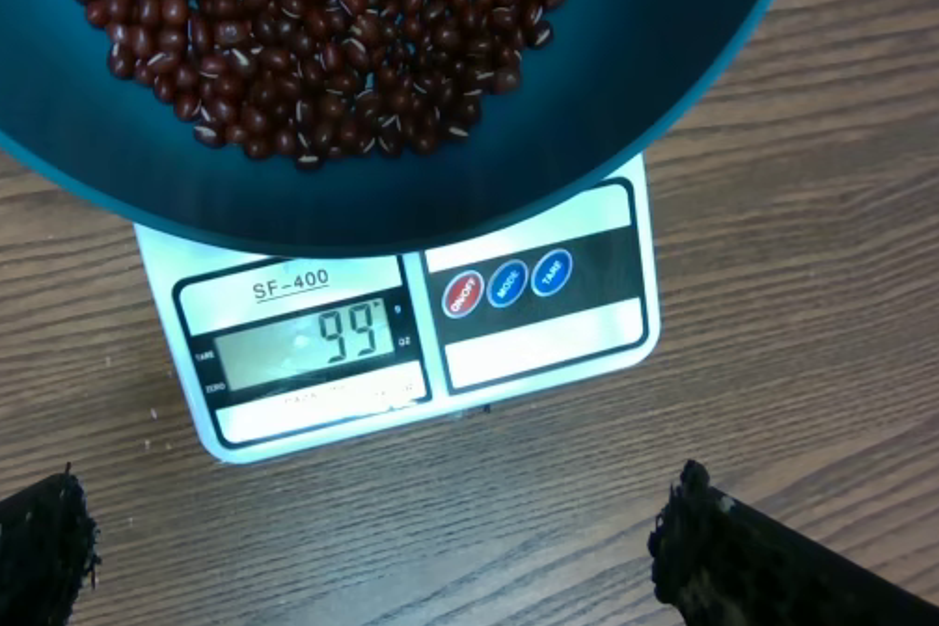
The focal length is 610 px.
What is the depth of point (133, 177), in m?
0.111
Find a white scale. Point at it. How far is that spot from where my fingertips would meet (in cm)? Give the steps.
Where the fingertips would meet: pixel (382, 512), depth ≈ 9.5 cm
White scale: pixel (334, 349), depth ≈ 18.7 cm
Forward = object depth - fingertip depth = 18.7 - 9.5 = 9.2 cm
Right of the fingertips ≈ -1.6 cm
Down from the fingertips ≈ -1.8 cm
Total distance = √(forward² + right² + down²) = √(9.2² + (-1.6)² + (-1.8)²) = 9.5 cm
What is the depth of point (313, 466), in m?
0.208
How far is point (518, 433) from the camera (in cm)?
21.3
